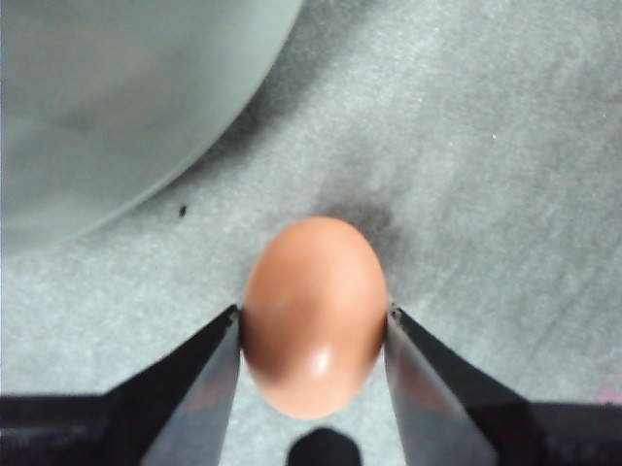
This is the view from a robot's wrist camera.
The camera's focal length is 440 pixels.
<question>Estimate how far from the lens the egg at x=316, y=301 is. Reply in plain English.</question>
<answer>The egg at x=316, y=301 appears at a camera distance of 11.4 centimeters.</answer>
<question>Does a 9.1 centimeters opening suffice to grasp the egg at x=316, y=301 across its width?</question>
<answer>Yes</answer>
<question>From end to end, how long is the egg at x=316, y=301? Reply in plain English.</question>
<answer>A ruler laid along the egg at x=316, y=301 would read about 5.8 centimeters.</answer>
